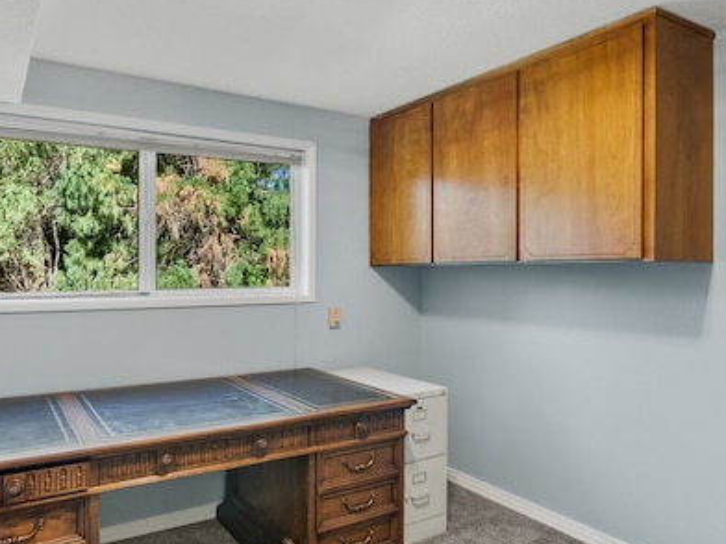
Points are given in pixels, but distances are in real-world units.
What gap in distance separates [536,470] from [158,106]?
272 cm

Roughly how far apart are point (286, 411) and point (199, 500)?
1.00 meters

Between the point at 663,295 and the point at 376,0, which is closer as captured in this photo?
the point at 376,0

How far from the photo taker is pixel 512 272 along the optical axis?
128 inches

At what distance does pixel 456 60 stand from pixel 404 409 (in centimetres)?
159

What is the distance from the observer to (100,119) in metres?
2.59

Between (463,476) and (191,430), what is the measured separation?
2.07 m

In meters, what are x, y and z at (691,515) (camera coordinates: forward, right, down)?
(2.48, 1.35, 1.01)

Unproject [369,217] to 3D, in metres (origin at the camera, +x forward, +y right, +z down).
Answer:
(3.56, 0.03, -0.34)

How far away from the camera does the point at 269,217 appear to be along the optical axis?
3.29 metres

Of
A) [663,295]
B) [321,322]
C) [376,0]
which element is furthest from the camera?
[321,322]

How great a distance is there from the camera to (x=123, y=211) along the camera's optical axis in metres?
2.79

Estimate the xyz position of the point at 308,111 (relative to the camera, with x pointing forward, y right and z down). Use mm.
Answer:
(3295, -330, -931)

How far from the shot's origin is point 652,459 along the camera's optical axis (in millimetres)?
2619

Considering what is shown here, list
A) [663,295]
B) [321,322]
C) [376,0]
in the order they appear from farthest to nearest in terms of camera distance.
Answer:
[321,322] → [663,295] → [376,0]

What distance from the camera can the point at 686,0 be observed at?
2119mm

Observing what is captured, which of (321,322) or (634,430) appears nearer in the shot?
(634,430)

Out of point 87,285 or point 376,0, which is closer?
point 376,0

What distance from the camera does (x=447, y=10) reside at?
6.91 ft

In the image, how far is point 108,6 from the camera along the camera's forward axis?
6.42ft

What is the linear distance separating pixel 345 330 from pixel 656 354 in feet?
5.29

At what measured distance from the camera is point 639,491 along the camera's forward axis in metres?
2.66

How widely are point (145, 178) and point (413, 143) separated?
1.49 metres
